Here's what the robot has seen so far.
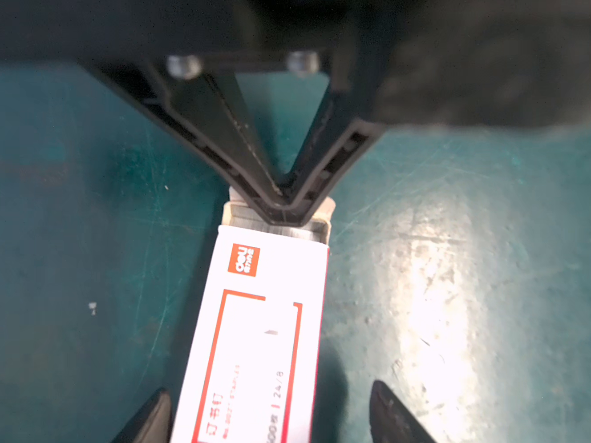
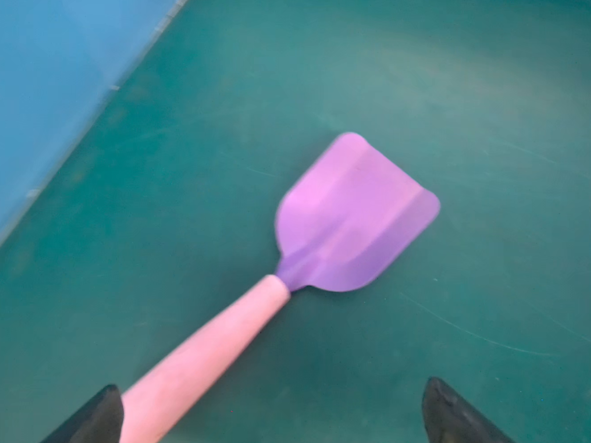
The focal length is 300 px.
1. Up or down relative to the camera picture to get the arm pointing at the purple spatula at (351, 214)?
Up
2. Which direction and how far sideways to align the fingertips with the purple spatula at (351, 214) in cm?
5.1 cm to the right
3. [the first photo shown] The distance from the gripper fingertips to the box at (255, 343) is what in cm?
About 1.5 cm
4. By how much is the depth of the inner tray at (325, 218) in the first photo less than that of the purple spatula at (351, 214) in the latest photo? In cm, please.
7.2 cm
